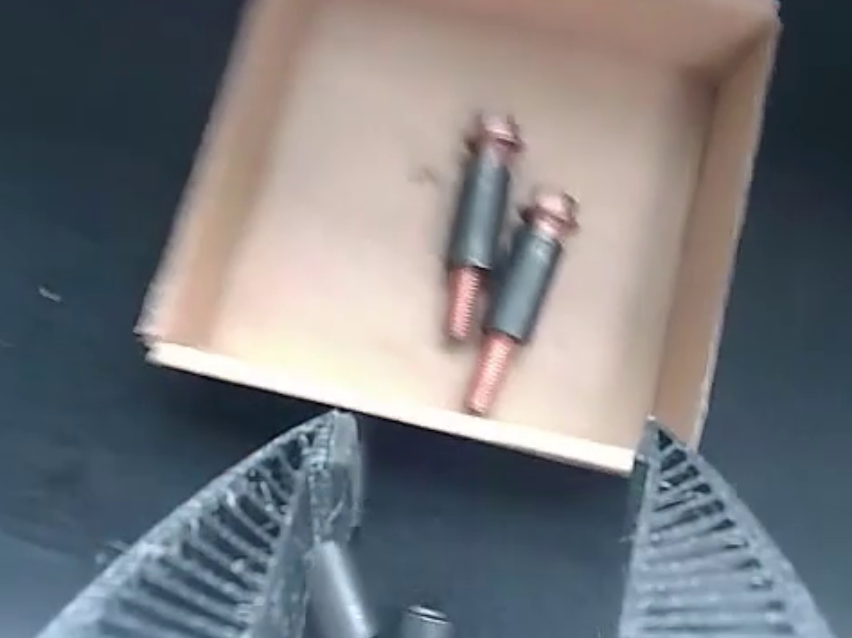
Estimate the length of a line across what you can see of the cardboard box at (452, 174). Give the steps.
Physical span ≈ 16.3 cm
Opposite edges: (213, 118), (736, 241)
Span in pixels = √((736 − 213)² + (241 − 118)²) = 537 px
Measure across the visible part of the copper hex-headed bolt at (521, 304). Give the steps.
Physical span ≈ 1.6 cm
Opposite edges: (494, 295), (540, 310)
Span in pixels = √((540 − 494)² + (310 − 295)²) = 48 px
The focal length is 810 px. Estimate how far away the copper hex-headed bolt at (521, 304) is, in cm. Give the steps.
Distance from the camera = focal length × physical span ÷ span in pixels = 810 × 1.6 ÷ 48 = 27.0 cm
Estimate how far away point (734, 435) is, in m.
0.271
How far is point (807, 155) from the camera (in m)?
0.291
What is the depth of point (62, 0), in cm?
30.4
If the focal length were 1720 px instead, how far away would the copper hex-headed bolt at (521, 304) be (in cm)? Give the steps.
Distance from the camera = focal length × physical span ÷ span in pixels = 1720 × 1.6 ÷ 48 = 57.3 cm
